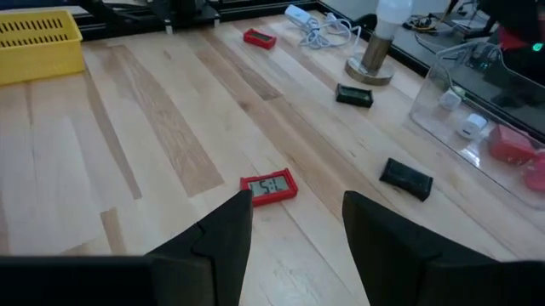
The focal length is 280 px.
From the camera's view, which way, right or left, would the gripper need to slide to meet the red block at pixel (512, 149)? Right
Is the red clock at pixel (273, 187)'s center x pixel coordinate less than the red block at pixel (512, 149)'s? Yes
